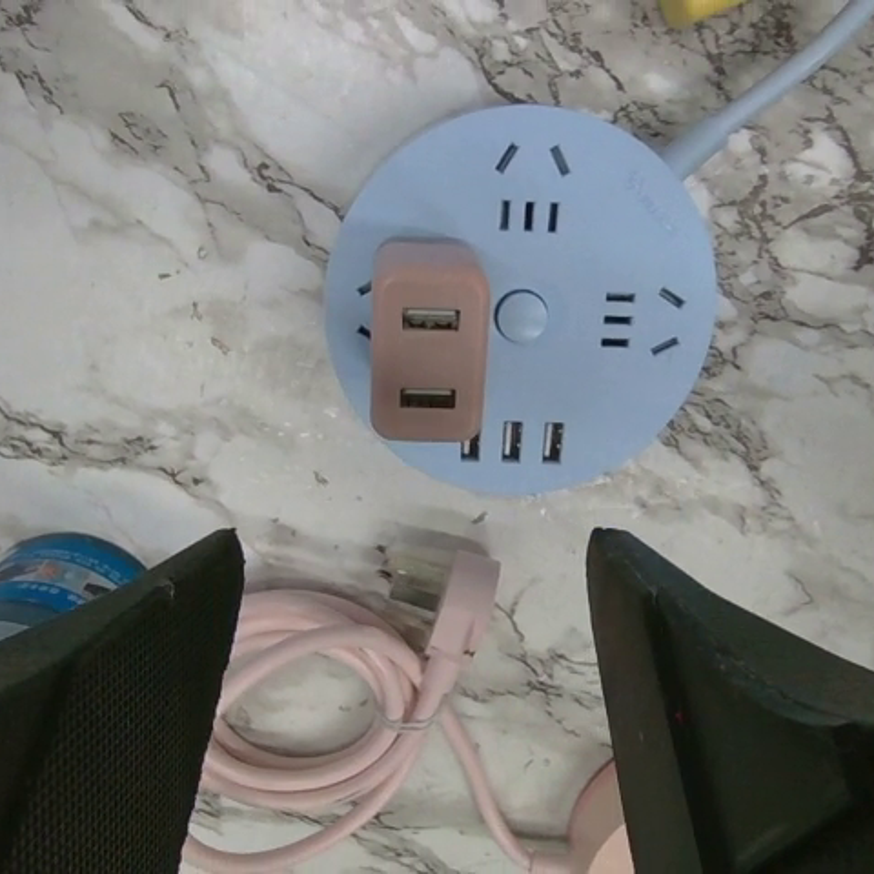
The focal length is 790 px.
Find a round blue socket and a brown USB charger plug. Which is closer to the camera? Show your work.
Round blue socket: at (523, 181), depth ≈ 20.3 cm
Brown USB charger plug: at (426, 277), depth ≈ 16.7 cm
Compare the depths: 16.7 < 20.3
Closer to the camera: brown USB charger plug
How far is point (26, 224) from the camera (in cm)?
23.1
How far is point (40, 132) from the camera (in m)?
0.22
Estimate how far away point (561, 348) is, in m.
0.22
